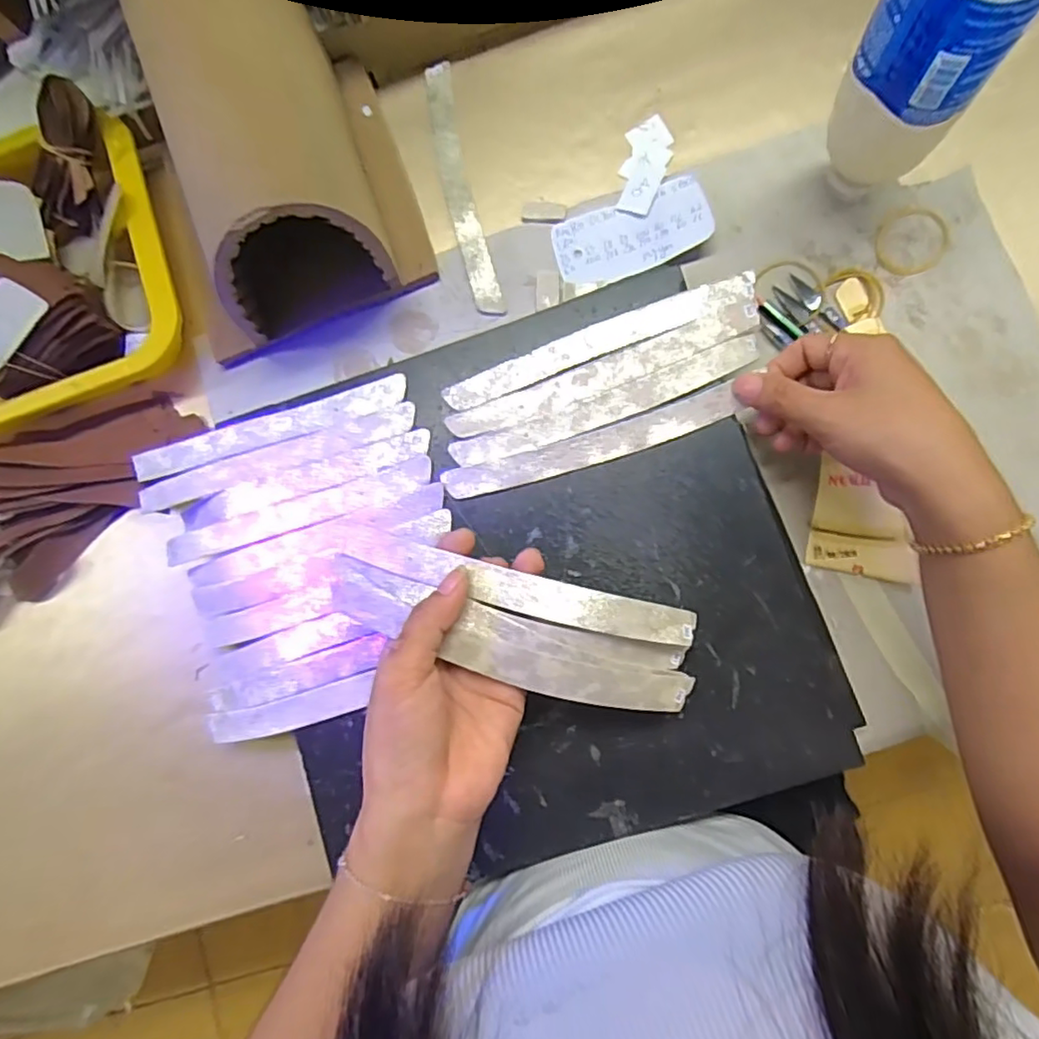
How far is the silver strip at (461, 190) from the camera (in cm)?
42.7
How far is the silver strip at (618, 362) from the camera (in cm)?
35.8
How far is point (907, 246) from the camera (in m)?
0.395
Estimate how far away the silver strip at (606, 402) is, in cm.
35.6
